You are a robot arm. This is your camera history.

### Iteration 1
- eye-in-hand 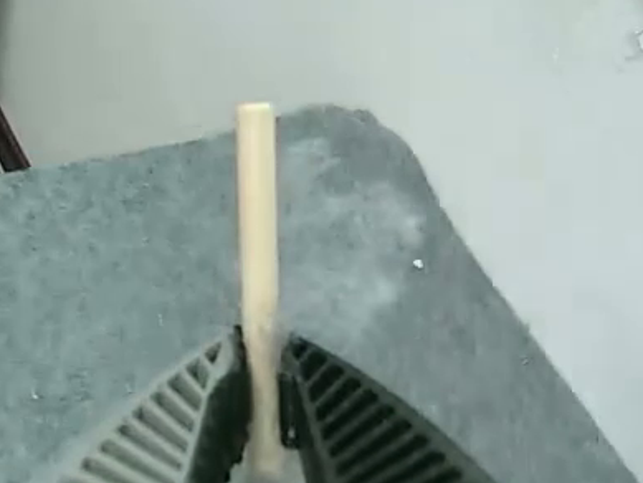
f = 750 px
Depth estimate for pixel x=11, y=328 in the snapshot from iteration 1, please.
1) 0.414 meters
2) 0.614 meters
1)


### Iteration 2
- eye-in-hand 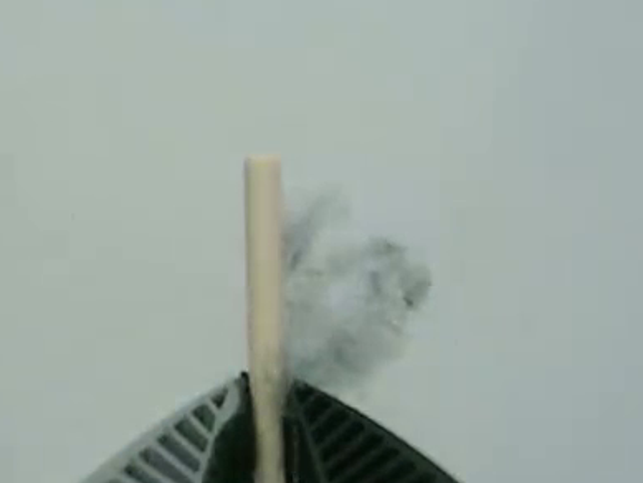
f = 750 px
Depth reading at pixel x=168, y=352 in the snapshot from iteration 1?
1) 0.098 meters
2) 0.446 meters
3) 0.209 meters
2)

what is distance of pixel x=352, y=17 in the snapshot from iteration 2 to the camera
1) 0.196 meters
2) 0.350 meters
2)

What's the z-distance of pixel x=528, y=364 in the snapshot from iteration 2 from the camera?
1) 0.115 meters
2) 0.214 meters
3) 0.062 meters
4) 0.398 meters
4)

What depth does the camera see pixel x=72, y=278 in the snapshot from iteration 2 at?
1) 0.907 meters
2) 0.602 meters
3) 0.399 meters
3)

